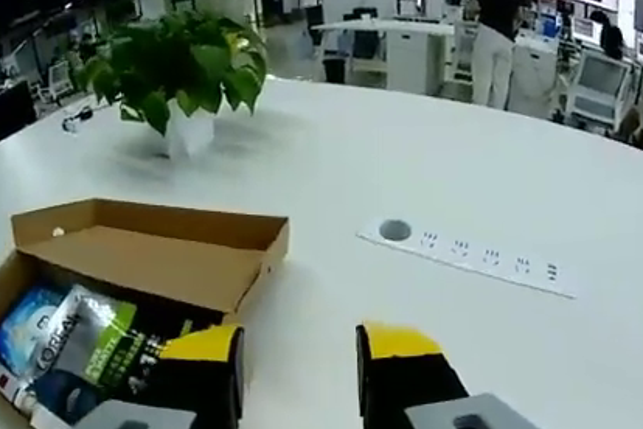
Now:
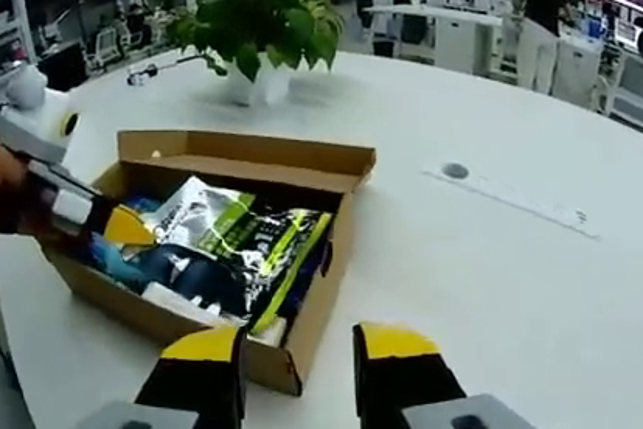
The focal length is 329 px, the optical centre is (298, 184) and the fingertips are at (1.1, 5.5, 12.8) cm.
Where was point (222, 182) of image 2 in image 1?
[106, 290]
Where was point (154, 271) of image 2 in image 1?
[49, 401]
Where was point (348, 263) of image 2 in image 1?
[255, 370]
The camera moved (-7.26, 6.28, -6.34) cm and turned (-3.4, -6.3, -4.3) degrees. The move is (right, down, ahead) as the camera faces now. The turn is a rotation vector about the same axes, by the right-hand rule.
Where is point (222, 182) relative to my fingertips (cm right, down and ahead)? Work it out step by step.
In image 1: (106, 290)
Lens distortion: too large to triangulate
Depth by eye ≈ 32.4 cm
Right of the camera = (x − centre x) × depth / focal length = (222 − 298) × 32.4 / 329 = -7.5 cm
Down from the camera = (y − centre y) × depth / focal length = (182 − 184) × 32.4 / 329 = -0.2 cm
From the fingertips = (right, down, depth) − fingertips = (-7.5, -0.2, 32.4) − (1.1, 5.5, 12.8) = (-8.6, -5.7, 19.6) cm
Between the fingers? no
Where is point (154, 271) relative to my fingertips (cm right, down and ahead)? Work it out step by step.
In image 1: (49, 401)
Lens distortion: too large to triangulate
Depth by eye ≈ 25.6 cm
Right of the camera ≈ -12.4 cm
Down from the camera ≈ 7.5 cm
From the fingertips = (right, down, depth) − fingertips = (-12.4, 7.5, 25.6) − (1.1, 5.5, 12.8) = (-13.5, 2.0, 12.8) cm
Between the fingers? no
